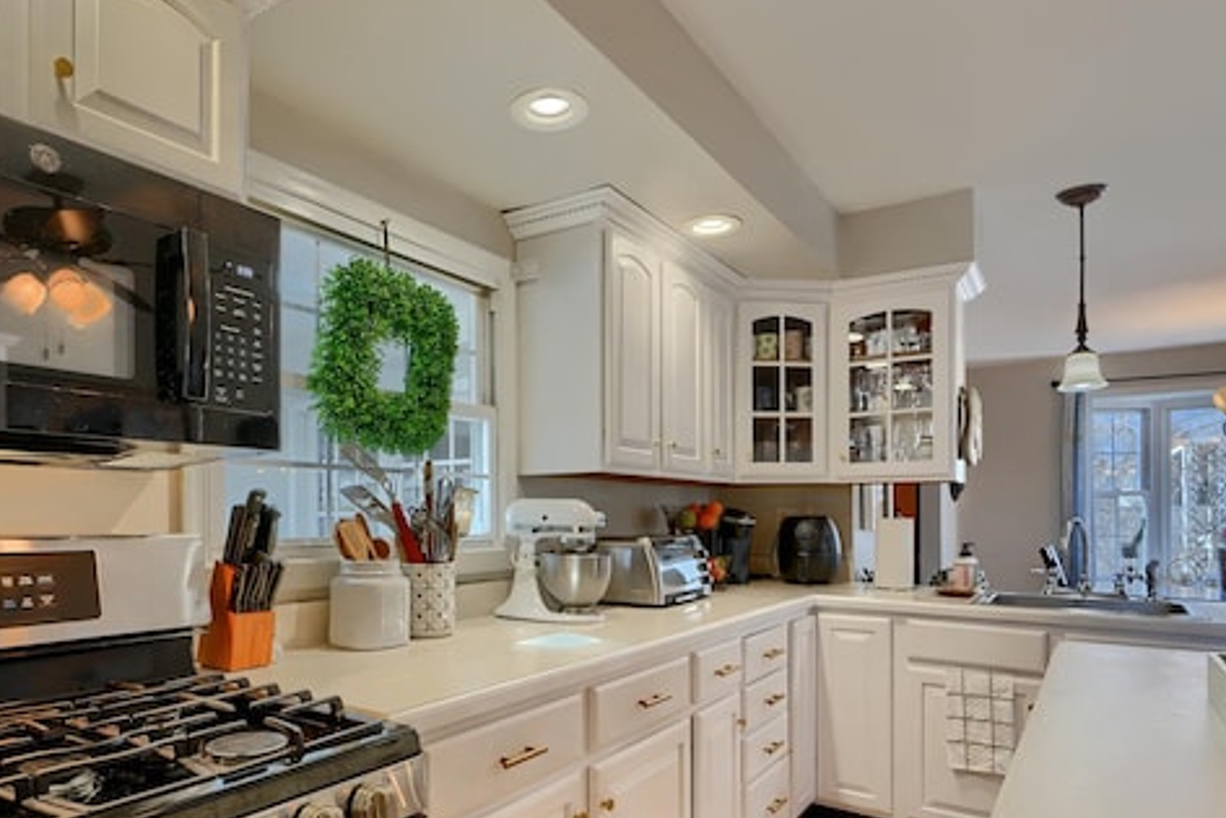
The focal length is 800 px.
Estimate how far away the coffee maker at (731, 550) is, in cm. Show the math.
Endpoints: (738, 508), (728, 584)
Real size ~ 32.0 cm
Apparent size = sqrt((738 - 728)**2 + (584 - 508)**2) = 77 px
Distance = focal length * real size / apparent size = 800 * 32.0 / 77 = 332.5 cm
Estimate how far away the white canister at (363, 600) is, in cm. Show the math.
Endpoints: (368, 561), (368, 651)
Real size ~ 19.5 cm
Apparent size = 651 - 561 = 90 px
Distance = focal length * real size / apparent size = 800 * 19.5 / 90 = 173.3 cm
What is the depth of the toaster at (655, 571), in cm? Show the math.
Endpoints: (606, 589), (711, 583)
Real size ~ 33.5 cm
Apparent size = sqrt((711 - 606)**2 + (589 - 583)**2) = 105 px
Distance = focal length * real size / apparent size = 800 * 33.5 / 105 = 255.2 cm
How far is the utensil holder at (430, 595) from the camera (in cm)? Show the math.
Endpoints: (430, 562), (430, 639)
Real size ~ 18.3 cm
Apparent size = 639 - 562 = 77 px
Distance = focal length * real size / apparent size = 800 * 18.3 / 77 = 190.1 cm
